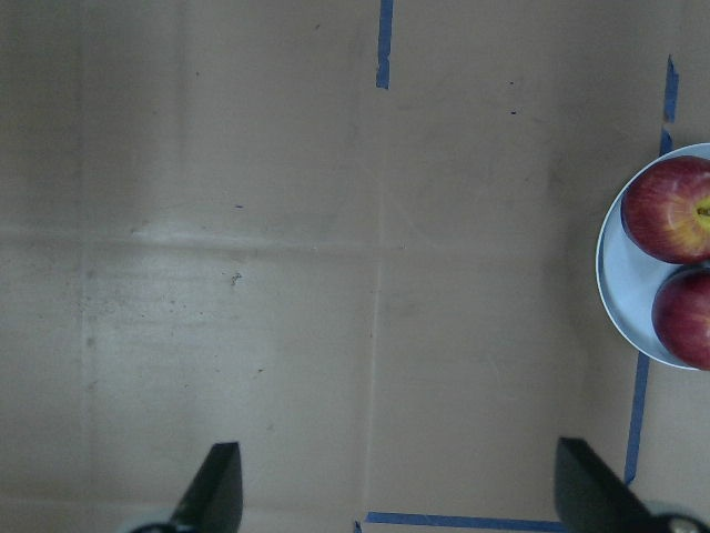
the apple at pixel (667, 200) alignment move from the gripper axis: Right: 0.200 m, up: 0.084 m.
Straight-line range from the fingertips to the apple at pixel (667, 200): 0.299 m.
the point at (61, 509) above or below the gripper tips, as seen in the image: Below.
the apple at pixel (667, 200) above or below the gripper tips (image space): Above.
